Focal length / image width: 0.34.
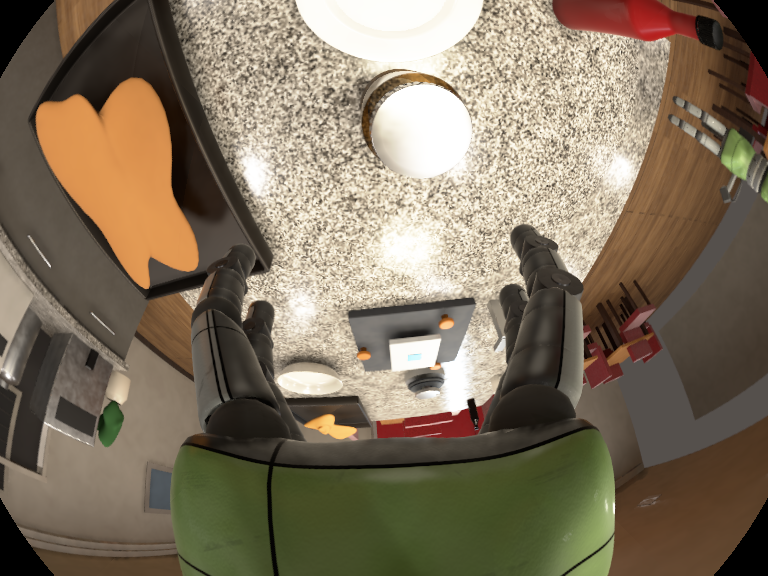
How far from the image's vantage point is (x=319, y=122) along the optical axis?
35.1 centimetres

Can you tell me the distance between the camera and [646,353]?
2.125 metres

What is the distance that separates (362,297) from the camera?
2.257 ft

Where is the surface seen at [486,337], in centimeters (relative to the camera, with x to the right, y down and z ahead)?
(38.7, 18.7, 93.3)

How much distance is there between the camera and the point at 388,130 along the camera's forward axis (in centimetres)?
21.8

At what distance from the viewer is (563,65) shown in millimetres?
261

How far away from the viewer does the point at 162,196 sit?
287 mm

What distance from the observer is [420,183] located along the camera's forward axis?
1.488 feet

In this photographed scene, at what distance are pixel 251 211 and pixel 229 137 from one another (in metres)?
0.157

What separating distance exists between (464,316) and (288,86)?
27.89 inches

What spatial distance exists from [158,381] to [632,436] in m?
8.627

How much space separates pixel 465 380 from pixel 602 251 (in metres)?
2.073

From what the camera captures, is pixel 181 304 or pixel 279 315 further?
pixel 181 304

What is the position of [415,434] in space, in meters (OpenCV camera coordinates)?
(0.366, 1.704, 2.731)

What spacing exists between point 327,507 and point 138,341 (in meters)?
4.076

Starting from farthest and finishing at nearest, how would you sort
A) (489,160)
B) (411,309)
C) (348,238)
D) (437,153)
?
1. (411,309)
2. (348,238)
3. (489,160)
4. (437,153)

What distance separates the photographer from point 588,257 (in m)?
0.639

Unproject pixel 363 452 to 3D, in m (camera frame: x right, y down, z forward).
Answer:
(-0.003, 0.024, 0.033)

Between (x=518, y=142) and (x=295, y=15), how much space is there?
1.398ft

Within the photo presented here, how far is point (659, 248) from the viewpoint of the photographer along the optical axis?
1.998 metres

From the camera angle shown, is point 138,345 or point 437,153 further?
point 138,345

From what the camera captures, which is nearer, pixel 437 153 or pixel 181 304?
pixel 437 153

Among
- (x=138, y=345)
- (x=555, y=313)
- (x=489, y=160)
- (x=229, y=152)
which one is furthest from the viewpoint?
(x=138, y=345)
